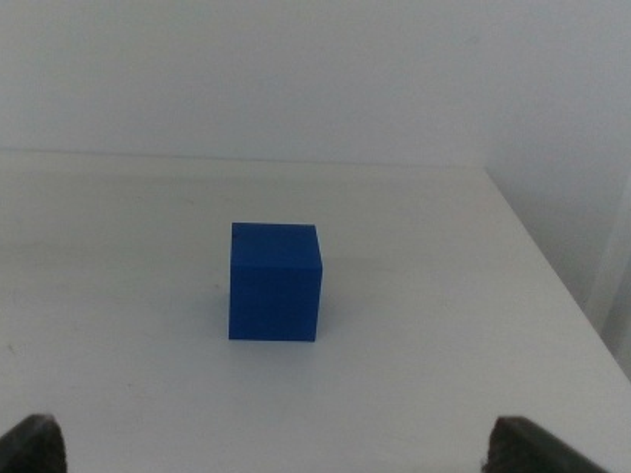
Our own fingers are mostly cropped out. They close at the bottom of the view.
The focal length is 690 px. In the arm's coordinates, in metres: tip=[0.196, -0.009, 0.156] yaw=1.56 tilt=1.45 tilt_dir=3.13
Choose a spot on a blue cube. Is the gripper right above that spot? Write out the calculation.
Blue cube: pixel (275, 283)
Spot straight below the gripper: below the image
Error right in the image ~ 0.013 m
Error up in the image ~ 0.247 m
Image right, in the arm's axes = (cos(yaw), sin(yaw)) = (cos(1.56), sin(1.56)) = (0.011, 1.000)
Image up, in the arm's axes = (-sin(yaw), cos(yaw)) = (-1.000, 0.011)
Move = error right * image right + error up * image up = 0.013 * (0.011, 1.000) + 0.247 * (-1.000, 0.011) = (-0.247, 0.016) m
Target = tip + move = (0.196, -0.009) + (-0.247, 0.016) = (-0.051, 0.007) m
Distance to move = sqrt((-0.247)**2 + 0.016**2) = 0.248 m
Lined up (within 0.02 m)? 0.248 >= 0.02, so no
